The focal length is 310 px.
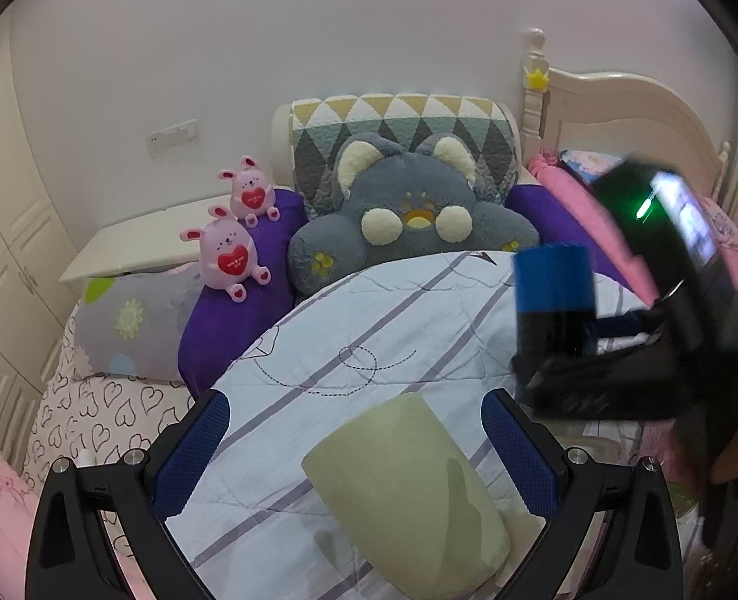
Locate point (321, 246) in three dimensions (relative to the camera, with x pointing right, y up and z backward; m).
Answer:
(-0.107, 0.120, -0.677)

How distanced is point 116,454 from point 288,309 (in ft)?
2.084

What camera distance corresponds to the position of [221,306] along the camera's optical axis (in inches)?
18.72

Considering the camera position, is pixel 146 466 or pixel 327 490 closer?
pixel 146 466

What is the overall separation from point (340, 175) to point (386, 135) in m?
0.176

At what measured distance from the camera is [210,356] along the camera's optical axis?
16.91 inches

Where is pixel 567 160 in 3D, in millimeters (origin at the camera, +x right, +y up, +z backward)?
(712, 494, -836)

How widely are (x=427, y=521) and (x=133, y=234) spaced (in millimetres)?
1329

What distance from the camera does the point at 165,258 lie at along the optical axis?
0.794 m

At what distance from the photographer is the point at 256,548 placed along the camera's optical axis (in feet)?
0.439

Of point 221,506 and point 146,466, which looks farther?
point 221,506

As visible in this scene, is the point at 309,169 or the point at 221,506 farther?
the point at 309,169

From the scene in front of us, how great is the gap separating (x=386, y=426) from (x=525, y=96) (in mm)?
1116

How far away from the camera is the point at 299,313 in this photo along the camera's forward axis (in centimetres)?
27.7

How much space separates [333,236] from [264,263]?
19.2cm

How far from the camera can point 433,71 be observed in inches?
29.55

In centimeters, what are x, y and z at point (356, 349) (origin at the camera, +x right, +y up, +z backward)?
(-1.0, -4.0, -24.4)

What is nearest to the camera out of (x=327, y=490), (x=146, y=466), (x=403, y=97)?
(x=146, y=466)

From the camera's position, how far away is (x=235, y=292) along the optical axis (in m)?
0.477

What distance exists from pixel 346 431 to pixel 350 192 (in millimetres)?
675

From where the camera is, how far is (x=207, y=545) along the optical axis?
0.428ft

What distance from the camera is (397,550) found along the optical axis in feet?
0.329

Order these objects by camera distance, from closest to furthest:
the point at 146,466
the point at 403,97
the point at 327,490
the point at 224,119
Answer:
1. the point at 146,466
2. the point at 327,490
3. the point at 403,97
4. the point at 224,119
